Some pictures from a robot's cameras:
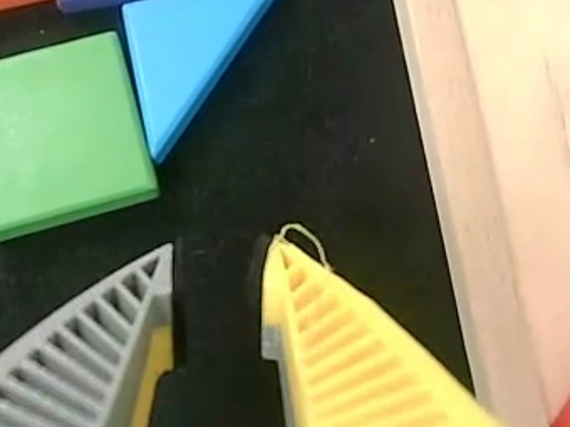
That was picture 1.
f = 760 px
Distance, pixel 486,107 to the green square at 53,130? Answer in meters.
0.088 m

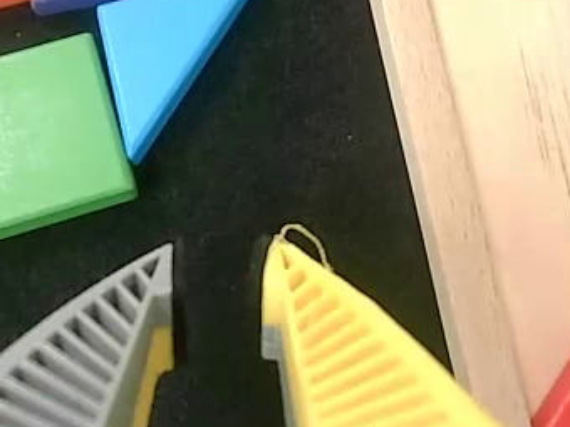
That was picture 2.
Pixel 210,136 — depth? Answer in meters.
0.155 m

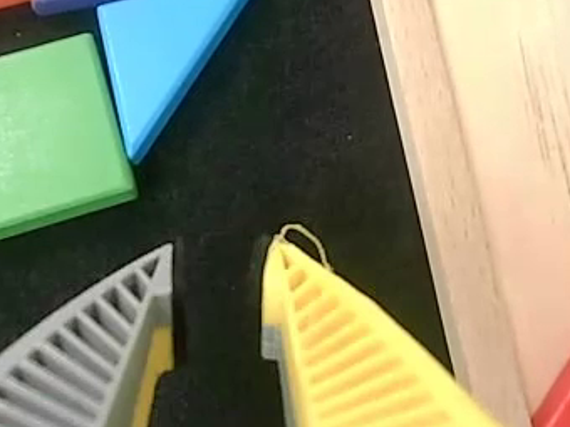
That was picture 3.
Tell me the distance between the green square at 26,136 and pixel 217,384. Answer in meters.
0.060 m

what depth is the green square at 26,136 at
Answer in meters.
0.141 m

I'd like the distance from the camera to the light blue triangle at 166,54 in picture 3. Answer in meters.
0.147 m

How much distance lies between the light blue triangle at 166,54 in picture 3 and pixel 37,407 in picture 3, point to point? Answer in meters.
0.077 m

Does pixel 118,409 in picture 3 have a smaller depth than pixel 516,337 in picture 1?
yep

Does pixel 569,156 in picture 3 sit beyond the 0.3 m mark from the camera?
nope

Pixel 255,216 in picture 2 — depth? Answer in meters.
0.153 m

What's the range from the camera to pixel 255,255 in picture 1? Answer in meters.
0.152 m

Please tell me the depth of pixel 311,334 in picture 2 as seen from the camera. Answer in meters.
0.113 m

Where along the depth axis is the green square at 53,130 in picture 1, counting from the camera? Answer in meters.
0.142 m

